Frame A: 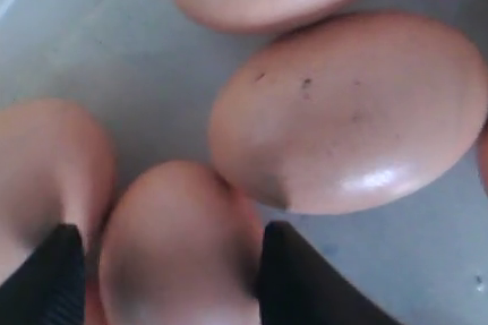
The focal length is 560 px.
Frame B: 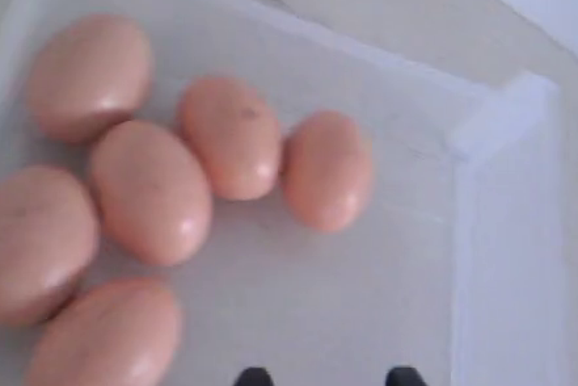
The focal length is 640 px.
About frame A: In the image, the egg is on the right.
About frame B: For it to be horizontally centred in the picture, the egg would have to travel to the right.
